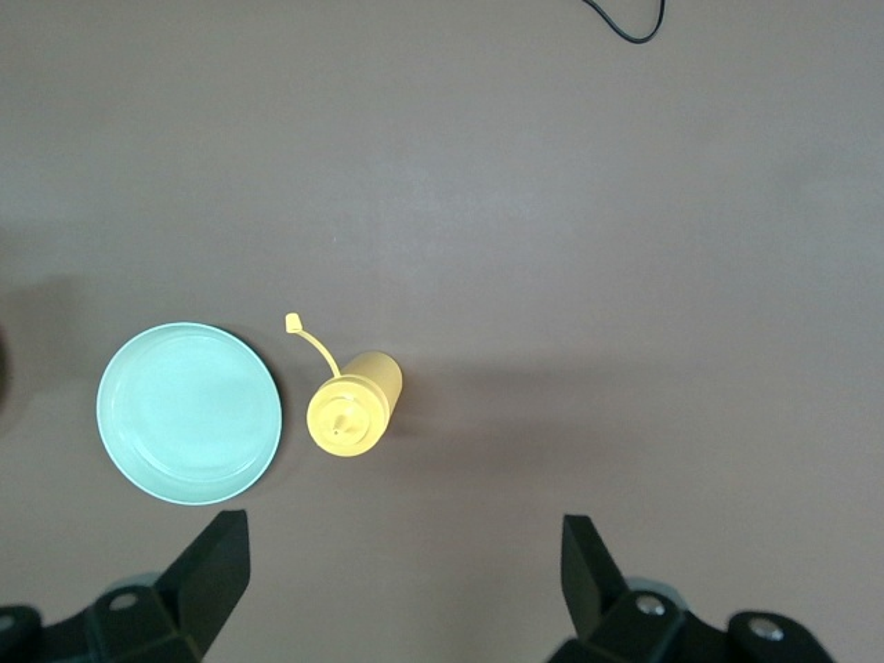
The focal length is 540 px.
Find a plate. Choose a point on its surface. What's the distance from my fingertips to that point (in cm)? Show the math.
Where the fingertips would meet: pixel (409, 528), depth ≈ 16.4 cm
Plate: pixel (188, 408), depth ≈ 58.2 cm
Forward = object depth - fingertip depth = 58.2 - 16.4 = 41.8 cm
Right of the fingertips ≈ -27.0 cm
Down from the fingertips ≈ 2.2 cm
Straight-line distance = √(forward² + right² + down²) = √(41.8² + (-27.0)² + 2.2²) = 49.8 cm
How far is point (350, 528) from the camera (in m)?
0.600
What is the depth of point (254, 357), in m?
0.560
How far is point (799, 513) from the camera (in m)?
0.586
